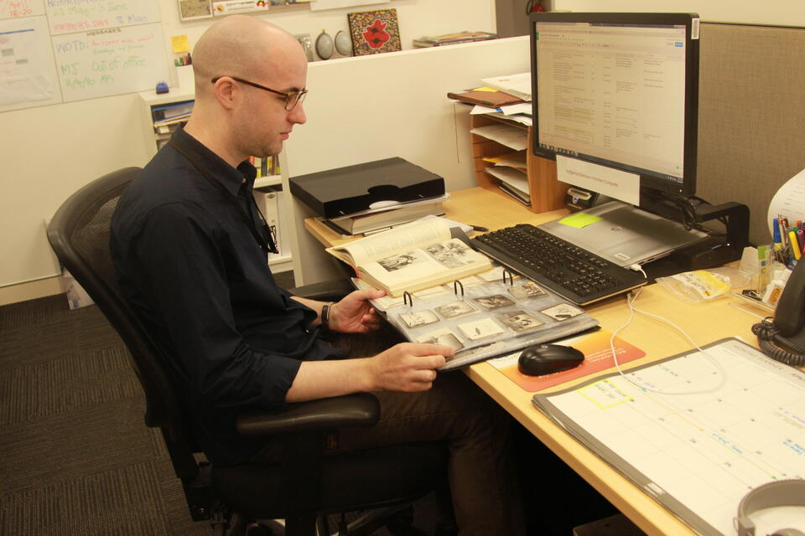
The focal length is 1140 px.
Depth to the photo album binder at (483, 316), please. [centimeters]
Estimated at 184.9cm.
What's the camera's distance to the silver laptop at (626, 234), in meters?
Estimated at 2.077m.
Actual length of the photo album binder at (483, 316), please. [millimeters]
That's around 360mm.
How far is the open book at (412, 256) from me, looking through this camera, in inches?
The depth is 82.0in.
